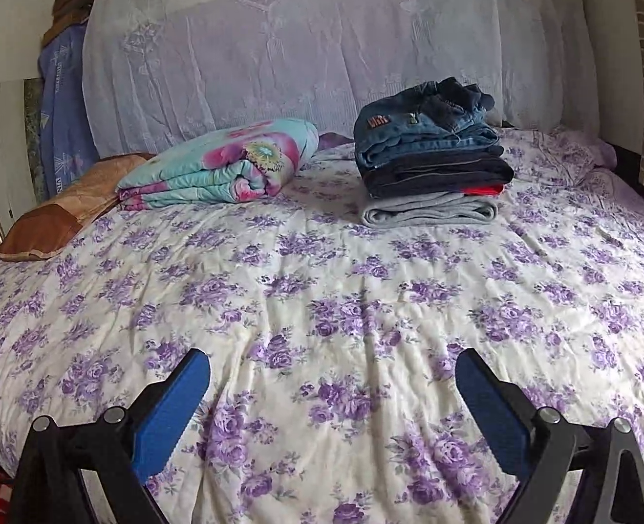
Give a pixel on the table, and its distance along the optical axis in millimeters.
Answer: I don't see the table anywhere in the frame.
Quick one: depth of the folded floral blanket?
Answer: Roughly 582 millimetres from the viewpoint.
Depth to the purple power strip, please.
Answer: This photo doesn't show any purple power strip.
